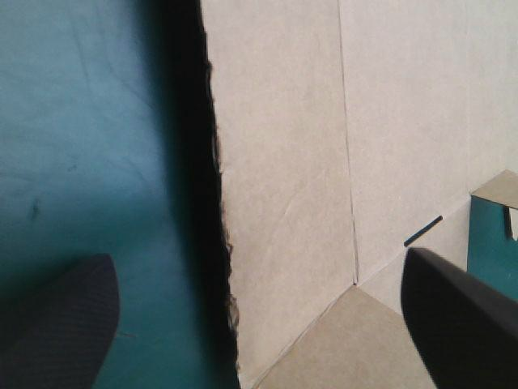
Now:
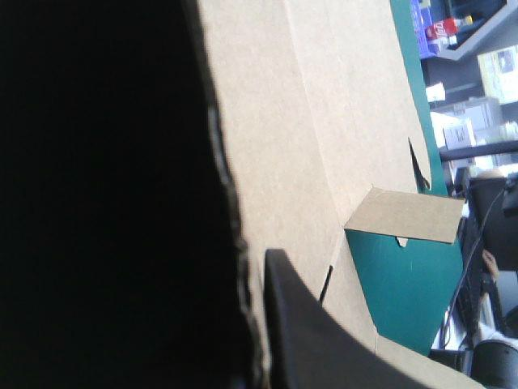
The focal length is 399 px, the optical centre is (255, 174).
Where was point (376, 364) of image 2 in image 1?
on the gripper
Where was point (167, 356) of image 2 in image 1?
on the gripper
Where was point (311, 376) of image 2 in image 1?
on the gripper
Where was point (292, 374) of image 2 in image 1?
on the gripper
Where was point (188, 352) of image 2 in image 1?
on the gripper
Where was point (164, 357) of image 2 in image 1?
on the gripper
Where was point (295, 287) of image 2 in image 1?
on the gripper
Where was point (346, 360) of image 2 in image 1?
on the gripper
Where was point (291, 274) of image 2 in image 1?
on the gripper
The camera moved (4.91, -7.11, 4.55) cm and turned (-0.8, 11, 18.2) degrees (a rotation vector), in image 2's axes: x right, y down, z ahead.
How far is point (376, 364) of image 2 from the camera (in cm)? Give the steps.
Same point in image 1: it moves with the camera, so can't triangulate
Depth: about 6.4 cm
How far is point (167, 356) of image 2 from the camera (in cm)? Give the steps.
Same point in image 1: it moves with the camera, so can't triangulate
Depth: about 6.8 cm
